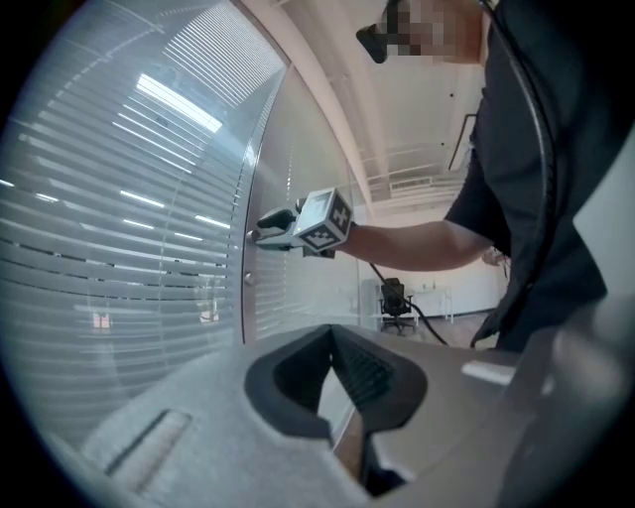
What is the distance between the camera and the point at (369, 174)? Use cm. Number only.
304.3
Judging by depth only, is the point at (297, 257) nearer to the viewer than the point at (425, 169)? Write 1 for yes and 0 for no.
1
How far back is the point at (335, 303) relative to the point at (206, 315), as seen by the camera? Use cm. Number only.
54.6
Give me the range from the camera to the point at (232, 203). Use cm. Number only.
31.1
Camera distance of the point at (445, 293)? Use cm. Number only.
250.7
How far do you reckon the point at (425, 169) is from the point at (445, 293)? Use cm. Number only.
262.7
